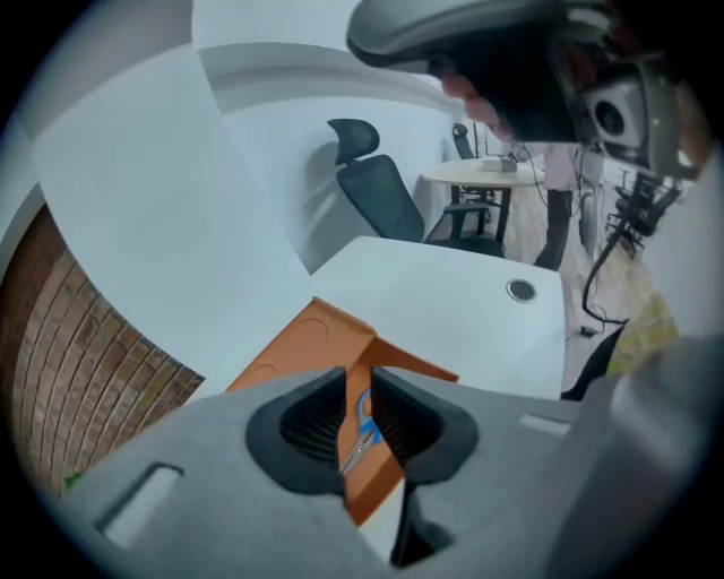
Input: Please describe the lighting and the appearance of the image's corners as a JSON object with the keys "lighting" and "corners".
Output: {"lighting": "bright", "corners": "dark"}
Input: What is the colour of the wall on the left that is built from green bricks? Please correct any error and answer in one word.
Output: Brown
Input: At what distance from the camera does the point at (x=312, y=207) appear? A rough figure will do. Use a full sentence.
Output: In this image, the depth of the point at (x=312, y=207) is roughly 65 centimetres.
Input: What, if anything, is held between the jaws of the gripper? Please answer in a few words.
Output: Nothing; the jaws are open
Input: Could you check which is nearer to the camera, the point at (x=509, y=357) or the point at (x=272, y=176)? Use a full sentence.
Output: Of the point at (x=509, y=357) and the point at (x=272, y=176), the one in front from the camera's view is the point at (x=509, y=357).
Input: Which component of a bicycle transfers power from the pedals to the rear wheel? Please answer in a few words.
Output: The chain, on most bicycles
